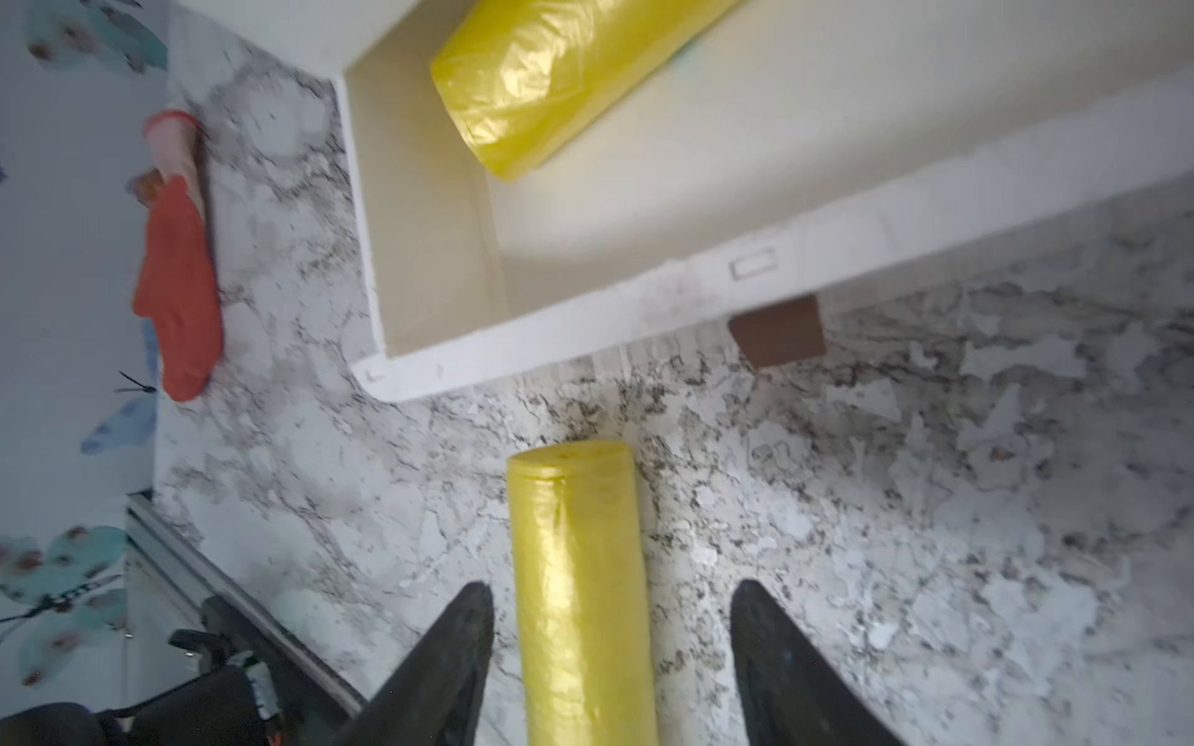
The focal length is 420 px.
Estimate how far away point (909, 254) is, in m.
0.074
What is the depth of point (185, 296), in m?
0.337
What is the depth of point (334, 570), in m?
0.283
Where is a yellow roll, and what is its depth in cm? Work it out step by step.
Pixel: (569, 485)
Endpoints: (516, 601), (645, 591)
Span in pixels = sqrt((645 - 516)^2 + (601 - 591)^2) = 129 px
True span ≈ 4.8 cm
Depth = focal length * true span / span in pixels = 420 * 4.8 / 129 = 15.6 cm
